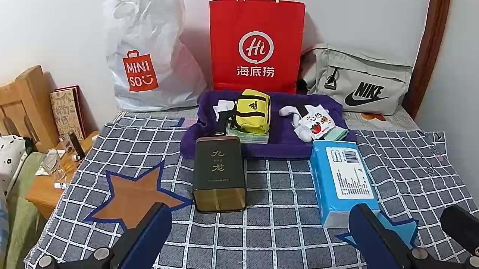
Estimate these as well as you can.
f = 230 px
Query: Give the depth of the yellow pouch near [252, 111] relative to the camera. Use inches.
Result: approximately 17.8 in
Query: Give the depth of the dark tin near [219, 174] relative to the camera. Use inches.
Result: approximately 13.2 in
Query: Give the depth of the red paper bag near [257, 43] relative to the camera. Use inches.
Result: approximately 20.6 in
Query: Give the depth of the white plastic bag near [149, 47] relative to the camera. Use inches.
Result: approximately 16.7 in
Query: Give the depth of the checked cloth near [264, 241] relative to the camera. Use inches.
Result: approximately 12.6 in
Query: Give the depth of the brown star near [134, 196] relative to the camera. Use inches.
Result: approximately 13.9 in
